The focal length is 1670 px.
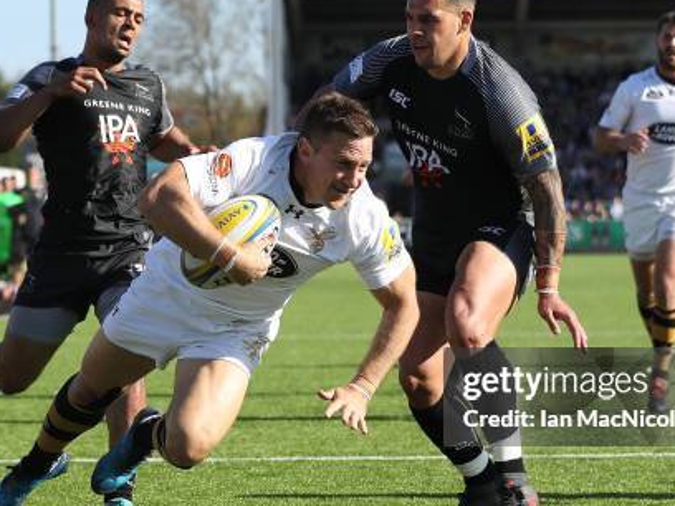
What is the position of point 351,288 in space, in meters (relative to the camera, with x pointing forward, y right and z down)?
(31.34, 0.26, 0.67)

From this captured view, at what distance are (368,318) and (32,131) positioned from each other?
14.4 metres

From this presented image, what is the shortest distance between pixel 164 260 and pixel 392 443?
11.9 ft

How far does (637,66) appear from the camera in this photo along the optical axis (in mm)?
66802

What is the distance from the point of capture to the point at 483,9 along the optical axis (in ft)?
216

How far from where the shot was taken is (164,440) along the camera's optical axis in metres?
6.07

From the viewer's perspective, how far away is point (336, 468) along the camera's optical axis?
8559 mm

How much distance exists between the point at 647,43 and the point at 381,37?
10.8 m

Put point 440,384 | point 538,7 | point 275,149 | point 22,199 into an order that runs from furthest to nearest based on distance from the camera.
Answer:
point 538,7
point 22,199
point 440,384
point 275,149

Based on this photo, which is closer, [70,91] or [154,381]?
[70,91]

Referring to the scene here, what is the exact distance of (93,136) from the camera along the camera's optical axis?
758cm

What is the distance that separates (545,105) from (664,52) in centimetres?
5335

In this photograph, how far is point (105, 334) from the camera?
6363mm

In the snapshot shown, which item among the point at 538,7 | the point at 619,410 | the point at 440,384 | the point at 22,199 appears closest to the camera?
the point at 440,384

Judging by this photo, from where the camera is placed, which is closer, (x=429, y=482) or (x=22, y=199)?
(x=429, y=482)

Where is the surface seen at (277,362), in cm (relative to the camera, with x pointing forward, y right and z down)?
(1539, -56, 101)

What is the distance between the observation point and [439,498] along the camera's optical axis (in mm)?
7535

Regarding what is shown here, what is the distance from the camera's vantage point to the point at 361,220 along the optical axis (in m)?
5.93

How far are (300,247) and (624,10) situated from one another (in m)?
62.8

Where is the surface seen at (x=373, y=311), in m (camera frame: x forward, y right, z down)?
(23.20, 0.49, 0.81)

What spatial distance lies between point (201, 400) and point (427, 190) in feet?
4.98

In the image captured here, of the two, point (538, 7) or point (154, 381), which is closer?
point (154, 381)

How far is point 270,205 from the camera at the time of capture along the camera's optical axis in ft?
19.2
